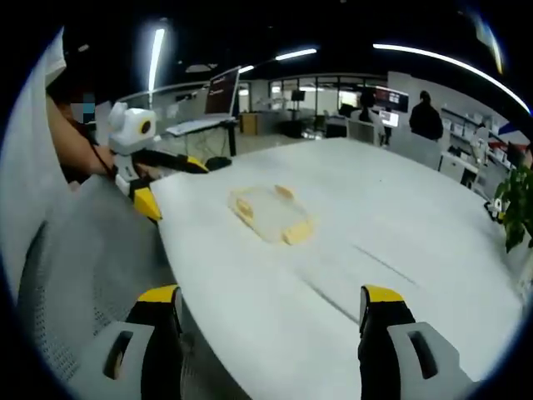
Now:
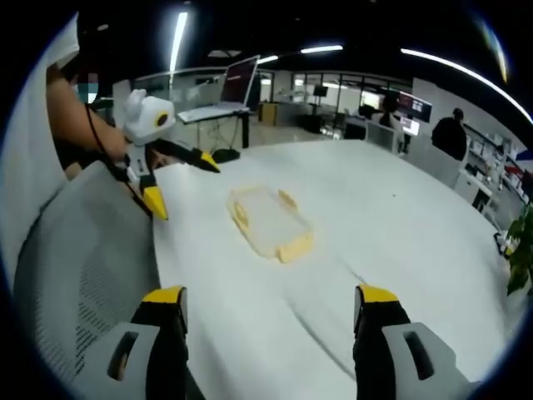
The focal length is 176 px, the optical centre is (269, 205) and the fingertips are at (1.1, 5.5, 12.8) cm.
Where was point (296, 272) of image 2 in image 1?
[303, 251]
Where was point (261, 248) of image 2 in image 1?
[267, 235]
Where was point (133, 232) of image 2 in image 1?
[139, 236]
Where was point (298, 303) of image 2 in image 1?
[310, 277]
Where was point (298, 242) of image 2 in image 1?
[300, 227]
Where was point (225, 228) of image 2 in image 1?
[230, 223]
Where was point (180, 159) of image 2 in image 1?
[170, 168]
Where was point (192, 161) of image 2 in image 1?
[183, 168]
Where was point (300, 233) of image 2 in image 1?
[300, 220]
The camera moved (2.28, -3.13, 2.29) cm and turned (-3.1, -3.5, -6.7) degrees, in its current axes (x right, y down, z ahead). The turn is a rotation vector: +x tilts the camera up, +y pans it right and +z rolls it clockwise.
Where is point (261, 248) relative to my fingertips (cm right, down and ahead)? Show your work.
Same point in image 1: (267, 235)
Lens distortion: too large to triangulate
Estimated depth ≈ 26.4 cm
Right of the camera ≈ -1.2 cm
Down from the camera ≈ 6.7 cm
Offset = (right, down, depth) - fingertips = (-1.2, 6.7, 26.4) - (1.1, 5.5, 12.8) = (-2.3, 1.2, 13.6) cm
If I closed now, would that point be between the fingertips? no
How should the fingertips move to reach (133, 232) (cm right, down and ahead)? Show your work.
Same point in image 1: (139, 236)
Lens distortion: too large to triangulate
Estimated depth ≈ 23.5 cm
Right of the camera ≈ -23.4 cm
Down from the camera ≈ 4.8 cm
Offset = (right, down, depth) - fingertips = (-23.4, 4.8, 23.5) - (1.1, 5.5, 12.8) = (-24.5, -0.7, 10.7) cm
If I closed now, would that point be between the fingertips? no
